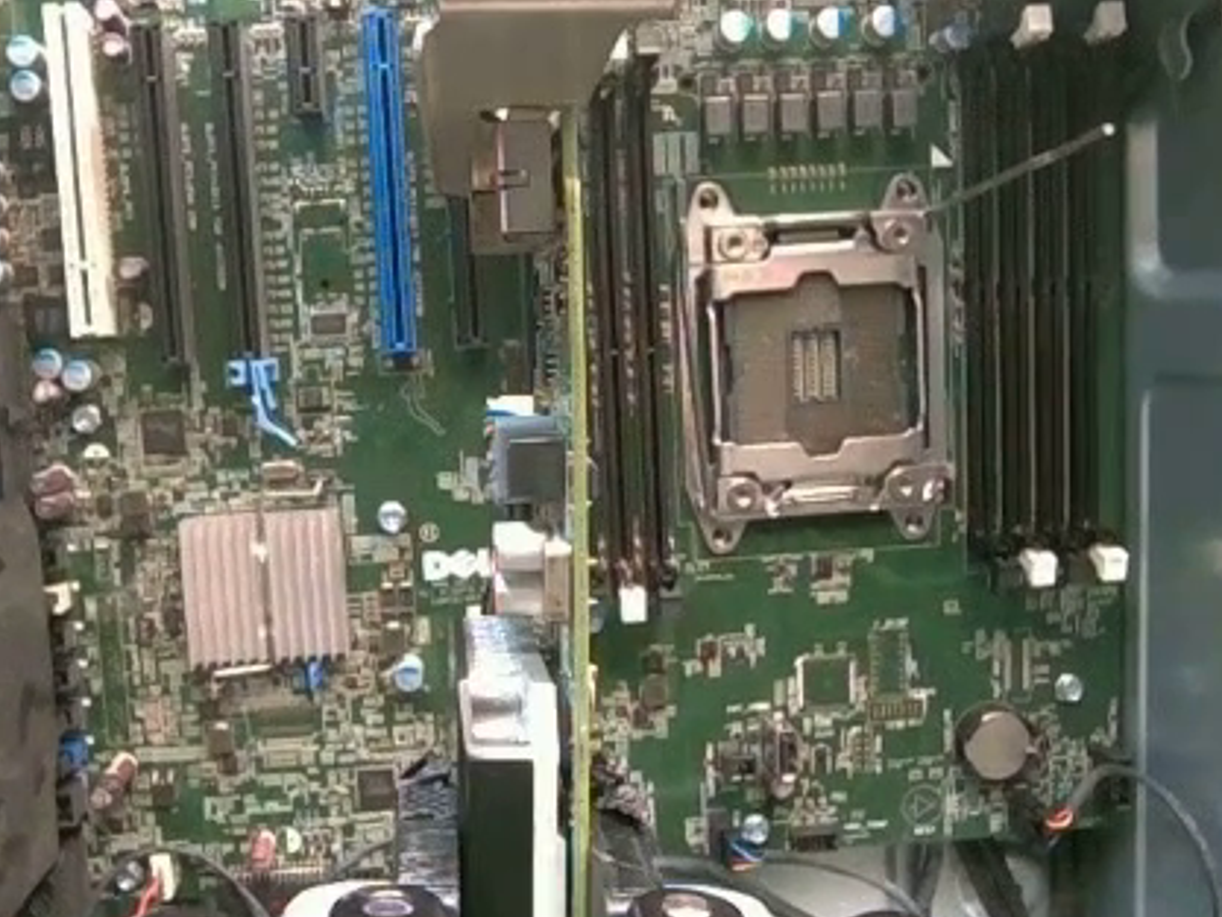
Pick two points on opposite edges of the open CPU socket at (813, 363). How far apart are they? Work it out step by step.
True size ≈ 8.3 cm
Edge pixels: (808, 214), (819, 513)
Apparent size = √((819 - 808)² + (513 - 214)²) = 299 px
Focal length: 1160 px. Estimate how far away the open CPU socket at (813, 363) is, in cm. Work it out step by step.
Depth = focal length × true size / apparent size = 1160 × 8.3 / 299 = 32.2 cm
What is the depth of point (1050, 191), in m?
0.320
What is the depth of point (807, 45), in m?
0.316
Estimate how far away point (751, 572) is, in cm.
33.1
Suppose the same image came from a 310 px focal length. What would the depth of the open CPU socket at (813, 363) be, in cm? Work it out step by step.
Depth = focal length × true size / apparent size = 310 × 8.3 / 299 = 8.6 cm
